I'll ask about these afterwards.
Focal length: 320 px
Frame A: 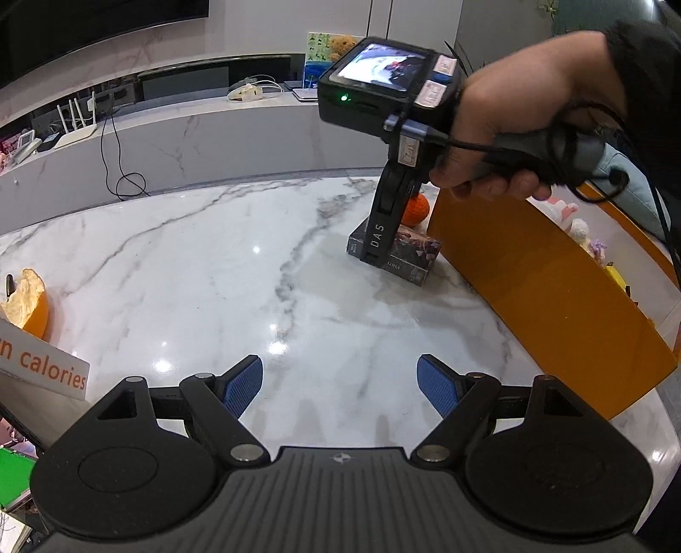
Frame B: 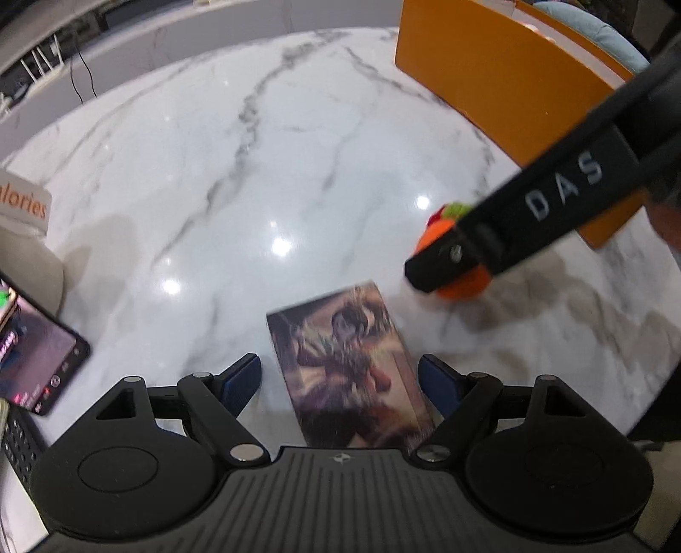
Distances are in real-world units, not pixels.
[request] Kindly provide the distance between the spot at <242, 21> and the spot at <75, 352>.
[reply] roughly 121.1 centimetres
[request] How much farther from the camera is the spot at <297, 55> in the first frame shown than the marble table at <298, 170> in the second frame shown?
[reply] 87.4 centimetres
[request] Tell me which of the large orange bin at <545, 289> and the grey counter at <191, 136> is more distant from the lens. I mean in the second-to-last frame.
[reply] the grey counter
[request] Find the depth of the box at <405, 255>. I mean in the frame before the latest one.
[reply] roughly 30.4 centimetres
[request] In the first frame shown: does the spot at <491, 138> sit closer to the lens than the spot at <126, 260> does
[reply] yes
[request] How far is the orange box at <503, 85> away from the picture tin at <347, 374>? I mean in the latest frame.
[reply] roughly 25.1 centimetres
